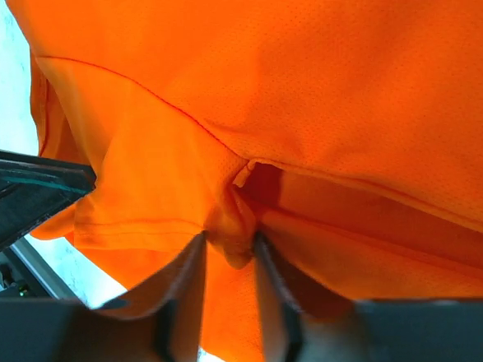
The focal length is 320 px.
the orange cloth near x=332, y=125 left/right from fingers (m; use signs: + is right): 0.032
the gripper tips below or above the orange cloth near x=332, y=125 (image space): below
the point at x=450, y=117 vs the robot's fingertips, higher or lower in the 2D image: higher
